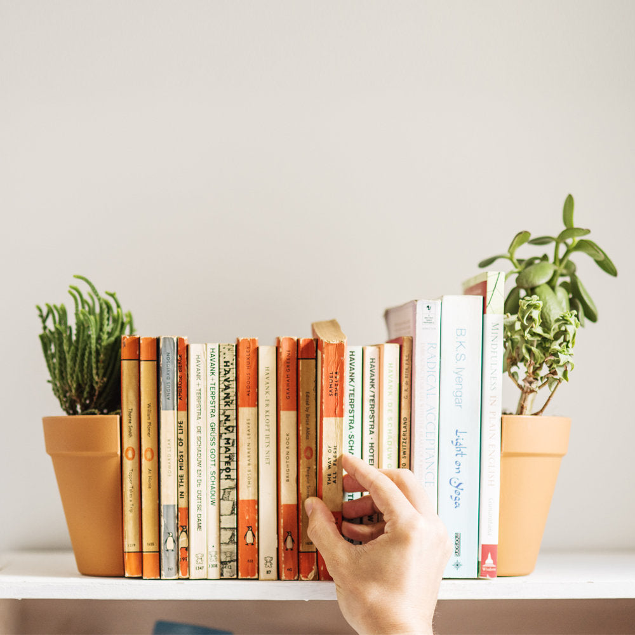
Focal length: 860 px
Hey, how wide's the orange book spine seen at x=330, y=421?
It measures about 1.7cm.
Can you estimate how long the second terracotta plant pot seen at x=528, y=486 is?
Probably 12.1cm.
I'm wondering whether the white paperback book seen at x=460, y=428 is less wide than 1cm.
No.
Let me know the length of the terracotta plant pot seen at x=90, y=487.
I'd guess 12.0cm.
